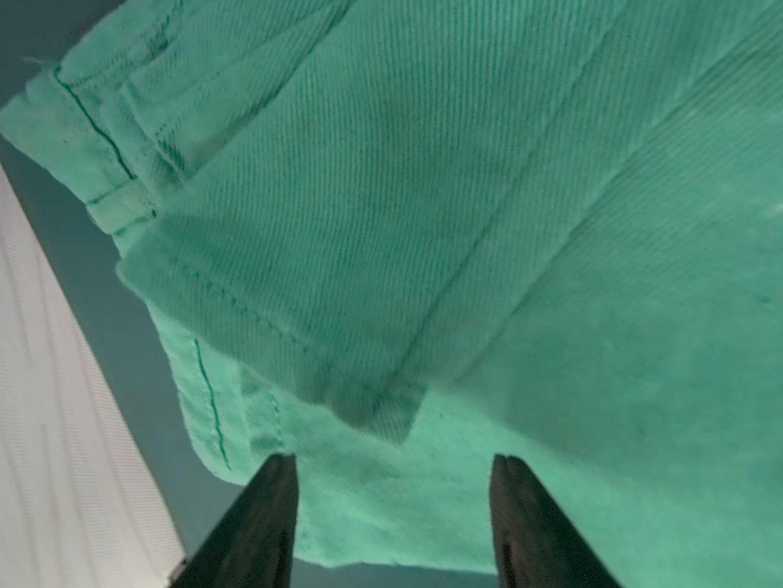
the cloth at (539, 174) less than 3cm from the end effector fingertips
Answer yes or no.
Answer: no
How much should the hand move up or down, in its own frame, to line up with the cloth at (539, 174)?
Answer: up: 6.0cm
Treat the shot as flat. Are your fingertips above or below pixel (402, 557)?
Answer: above
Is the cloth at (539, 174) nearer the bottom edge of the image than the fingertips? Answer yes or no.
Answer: no
